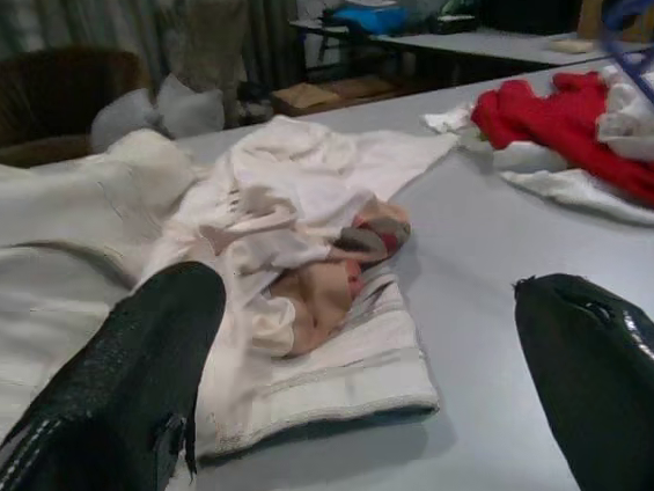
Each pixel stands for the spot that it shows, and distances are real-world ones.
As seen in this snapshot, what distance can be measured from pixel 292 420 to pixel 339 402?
26 mm

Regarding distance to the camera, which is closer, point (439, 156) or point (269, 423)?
point (269, 423)

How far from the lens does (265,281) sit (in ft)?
1.051

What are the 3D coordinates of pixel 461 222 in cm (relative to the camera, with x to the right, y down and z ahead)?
(12.7, -2.1, 44.5)

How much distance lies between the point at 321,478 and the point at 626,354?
19.4cm

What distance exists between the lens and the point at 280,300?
306mm

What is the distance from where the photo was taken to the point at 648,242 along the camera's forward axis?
393 mm

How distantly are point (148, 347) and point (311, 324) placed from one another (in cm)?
23.4

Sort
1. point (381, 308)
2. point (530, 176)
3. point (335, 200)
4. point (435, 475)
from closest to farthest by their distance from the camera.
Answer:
point (435, 475)
point (381, 308)
point (335, 200)
point (530, 176)

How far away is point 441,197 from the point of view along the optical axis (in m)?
0.496

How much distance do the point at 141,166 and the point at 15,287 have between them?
0.582ft

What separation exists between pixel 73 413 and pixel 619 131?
0.531 metres

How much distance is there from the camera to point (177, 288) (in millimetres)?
84

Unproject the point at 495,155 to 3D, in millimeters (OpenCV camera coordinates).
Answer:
(193, -102, 535)

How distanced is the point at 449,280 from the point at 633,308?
296 mm

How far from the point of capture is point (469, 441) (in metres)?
0.241

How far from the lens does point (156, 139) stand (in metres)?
0.534

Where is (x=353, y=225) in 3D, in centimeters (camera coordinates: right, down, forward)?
(2.2, -1.6, 38.3)

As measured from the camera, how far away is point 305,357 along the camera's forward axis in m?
0.283

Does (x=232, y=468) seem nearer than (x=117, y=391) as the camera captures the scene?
No

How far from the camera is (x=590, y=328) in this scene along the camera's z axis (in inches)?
2.91

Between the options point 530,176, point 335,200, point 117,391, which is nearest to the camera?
point 117,391

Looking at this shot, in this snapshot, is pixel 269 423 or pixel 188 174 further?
pixel 188 174
